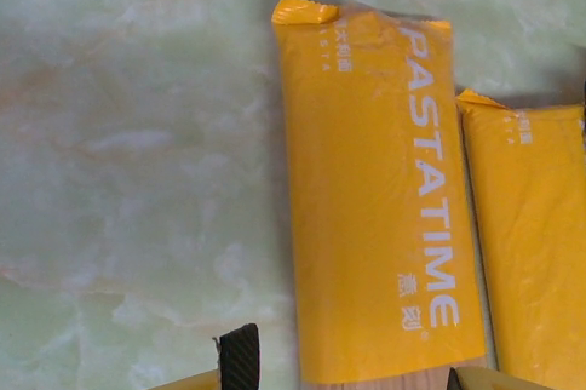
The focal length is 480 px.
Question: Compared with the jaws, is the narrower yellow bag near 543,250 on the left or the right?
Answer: Right.

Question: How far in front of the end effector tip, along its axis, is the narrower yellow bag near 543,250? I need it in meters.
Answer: 0.11 m.

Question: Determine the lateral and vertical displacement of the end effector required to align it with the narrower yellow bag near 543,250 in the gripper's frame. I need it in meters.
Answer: Right by 0.08 m, down by 0.05 m.

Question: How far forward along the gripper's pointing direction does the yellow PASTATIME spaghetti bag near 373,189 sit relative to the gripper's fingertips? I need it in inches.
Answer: 4 in.

